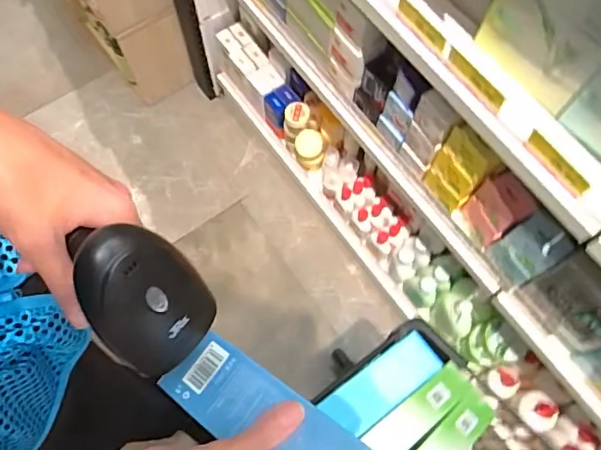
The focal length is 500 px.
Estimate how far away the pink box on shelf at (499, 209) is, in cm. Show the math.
Opposite edges: (463, 231), (523, 185)
Real span ≈ 12.7 cm
Apparent span = √((523 − 463)² + (231 − 185)²) = 76 px
Depth = focal length × real span ÷ apparent span = 500 × 12.7 ÷ 76 = 83.6 cm
